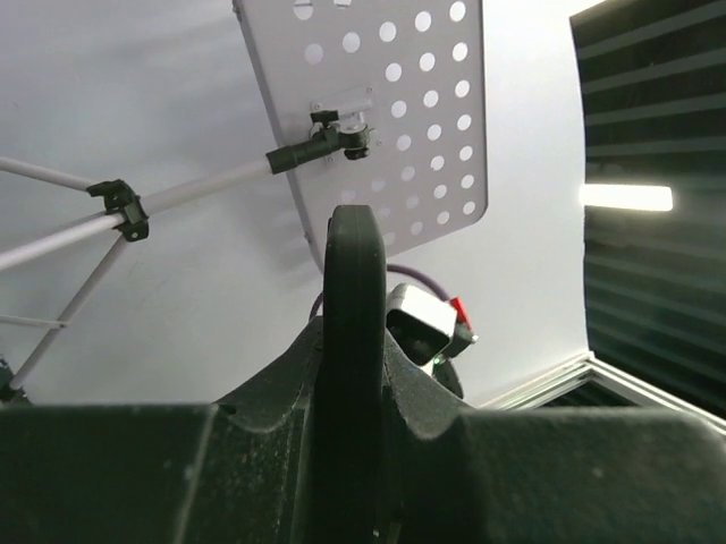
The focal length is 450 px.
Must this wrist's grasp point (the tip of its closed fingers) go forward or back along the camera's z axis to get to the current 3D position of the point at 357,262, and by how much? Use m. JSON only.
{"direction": "back", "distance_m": 0.053}

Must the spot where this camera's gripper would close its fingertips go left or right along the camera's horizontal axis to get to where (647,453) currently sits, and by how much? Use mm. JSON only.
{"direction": "right", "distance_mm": 23}

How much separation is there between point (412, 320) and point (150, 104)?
522 millimetres

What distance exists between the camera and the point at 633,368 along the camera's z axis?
2.641 metres

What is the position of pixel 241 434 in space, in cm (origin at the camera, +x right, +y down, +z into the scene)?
(-1.1, 1.5, 4.2)

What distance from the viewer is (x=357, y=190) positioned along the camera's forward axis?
0.574 m

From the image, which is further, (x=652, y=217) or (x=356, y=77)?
(x=652, y=217)

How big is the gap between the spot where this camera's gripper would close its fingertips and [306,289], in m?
0.568

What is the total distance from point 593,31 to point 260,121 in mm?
2176

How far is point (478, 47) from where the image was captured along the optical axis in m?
0.526

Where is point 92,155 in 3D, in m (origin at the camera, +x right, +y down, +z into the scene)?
(-0.352, -0.161, 0.591)

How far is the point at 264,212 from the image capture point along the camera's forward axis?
25.88 inches

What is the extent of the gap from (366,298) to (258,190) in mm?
583

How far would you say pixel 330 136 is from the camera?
1.564 feet

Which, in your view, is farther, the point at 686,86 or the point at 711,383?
the point at 711,383

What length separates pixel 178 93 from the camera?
0.598 m

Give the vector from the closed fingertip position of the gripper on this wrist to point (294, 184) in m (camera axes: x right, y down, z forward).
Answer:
(-0.073, -0.131, 0.400)

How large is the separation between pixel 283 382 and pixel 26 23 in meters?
0.678

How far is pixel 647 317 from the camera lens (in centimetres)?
241.6

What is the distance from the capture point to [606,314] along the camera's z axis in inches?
106.48

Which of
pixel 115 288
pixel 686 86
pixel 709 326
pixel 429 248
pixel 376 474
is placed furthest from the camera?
pixel 709 326

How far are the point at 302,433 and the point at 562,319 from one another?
91.8 cm

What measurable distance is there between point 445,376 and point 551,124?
578 mm

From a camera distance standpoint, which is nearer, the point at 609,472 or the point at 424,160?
the point at 609,472

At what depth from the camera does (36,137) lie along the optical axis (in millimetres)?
570

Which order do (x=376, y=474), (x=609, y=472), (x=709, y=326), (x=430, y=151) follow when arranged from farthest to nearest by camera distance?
(x=709, y=326) > (x=430, y=151) > (x=376, y=474) > (x=609, y=472)

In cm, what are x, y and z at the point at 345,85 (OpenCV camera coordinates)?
(-1.0, -21.4, 49.8)
